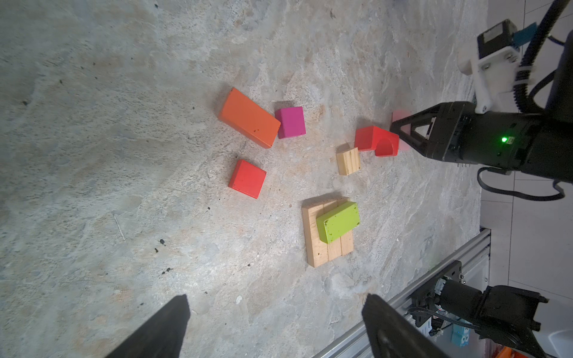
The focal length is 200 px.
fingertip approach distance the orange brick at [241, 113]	14.7cm
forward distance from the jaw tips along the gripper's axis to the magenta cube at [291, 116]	17.4cm
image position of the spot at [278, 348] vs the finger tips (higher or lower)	lower
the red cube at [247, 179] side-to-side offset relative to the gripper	2.7cm to the left
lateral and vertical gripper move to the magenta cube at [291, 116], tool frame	2.0cm to the right / 5.7cm up
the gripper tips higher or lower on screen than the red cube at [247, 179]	lower
